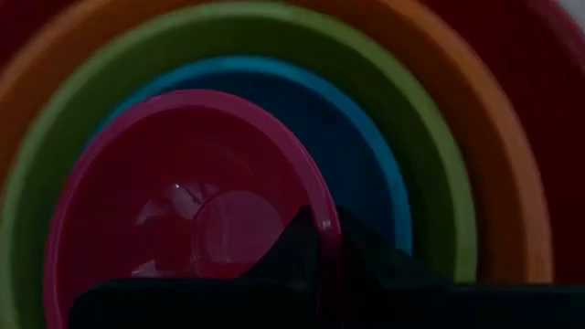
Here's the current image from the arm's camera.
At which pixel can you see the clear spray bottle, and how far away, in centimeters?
No clear spray bottle in view, so I can't say.
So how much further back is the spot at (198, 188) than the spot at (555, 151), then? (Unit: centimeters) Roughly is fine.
The gap is 4cm.
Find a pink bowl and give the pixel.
(183, 192)
